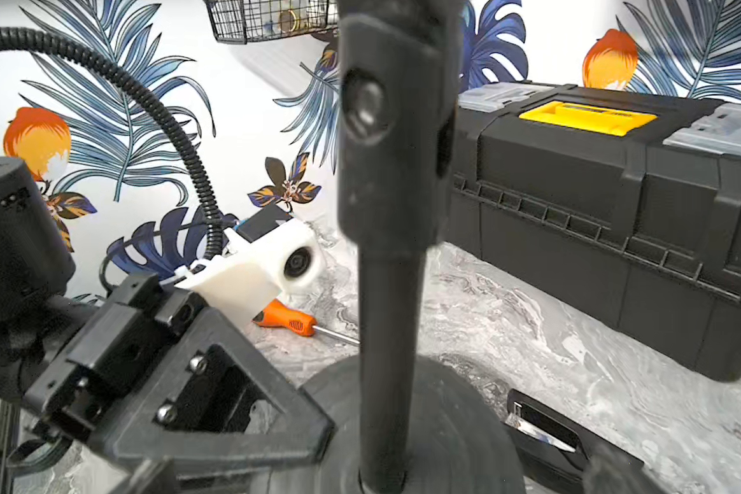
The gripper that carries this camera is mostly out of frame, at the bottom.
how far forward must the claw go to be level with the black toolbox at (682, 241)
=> 10.1 inches.
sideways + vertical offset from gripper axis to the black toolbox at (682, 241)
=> 9.5 inches right, 2.9 inches down.
